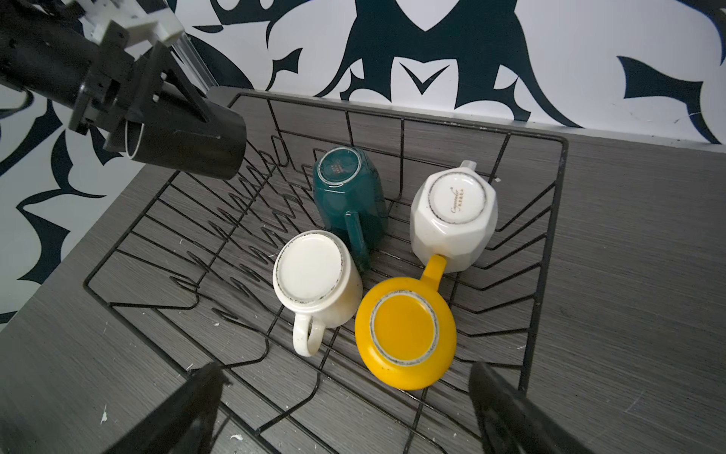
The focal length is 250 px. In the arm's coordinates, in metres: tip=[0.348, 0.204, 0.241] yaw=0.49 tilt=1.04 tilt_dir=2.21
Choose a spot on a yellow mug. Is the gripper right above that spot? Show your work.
Yellow mug: pixel (404, 319)
Spot straight below the gripper: (383, 386)
Error right in the image ~ 0.022 m
Error up in the image ~ 0.041 m
Image right, in the arm's axes = (cos(yaw), sin(yaw)) = (cos(0.49), sin(0.49)) = (0.882, 0.471)
Image up, in the arm's axes = (-sin(yaw), cos(yaw)) = (-0.471, 0.882)
Move = error right * image right + error up * image up = 0.022 * (0.882, 0.471) + 0.041 * (-0.471, 0.882) = (0.000, 0.047) m
Goal = tip + move = (0.348, 0.204) + (0.000, 0.047) = (0.348, 0.251) m
Distance to move = sqrt(0.000**2 + 0.047**2) = 0.047 m
Lined up (within 0.02 m)? 0.047 >= 0.02, so no
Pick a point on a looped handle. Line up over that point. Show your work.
Looped handle: pixel (306, 344)
Spot straight below the gripper: (383, 386)
Error right in the image ~ -0.073 m
Error up in the image ~ 0.035 m
Image right, in the arm's axes = (cos(yaw), sin(yaw)) = (cos(0.49), sin(0.49)) = (0.882, 0.471)
Image up, in the arm's axes = (-sin(yaw), cos(yaw)) = (-0.471, 0.882)
Move = error right * image right + error up * image up = -0.073 * (0.882, 0.471) + 0.035 * (-0.471, 0.882) = (-0.081, -0.004) m
Goal = tip + move = (0.348, 0.204) + (-0.081, -0.004) = (0.267, 0.200) m
Distance to move = sqrt((-0.081)**2 + (-0.004)**2) = 0.081 m
Lined up before the move (within 0.02 m)? 0.081 >= 0.02, so no
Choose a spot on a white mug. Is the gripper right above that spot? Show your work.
White mug: pixel (316, 278)
Spot straight below the gripper: (383, 386)
Error right in the image ~ -0.058 m
Error up in the image ~ 0.087 m
Image right, in the arm's axes = (cos(yaw), sin(yaw)) = (cos(0.49), sin(0.49)) = (0.882, 0.471)
Image up, in the arm's axes = (-sin(yaw), cos(yaw)) = (-0.471, 0.882)
Move = error right * image right + error up * image up = -0.058 * (0.882, 0.471) + 0.087 * (-0.471, 0.882) = (-0.092, 0.049) m
Goal = tip + move = (0.348, 0.204) + (-0.092, 0.049) = (0.256, 0.253) m
Distance to move = sqrt((-0.092)**2 + 0.049**2) = 0.104 m
Lined up (within 0.02 m)? 0.104 >= 0.02, so no
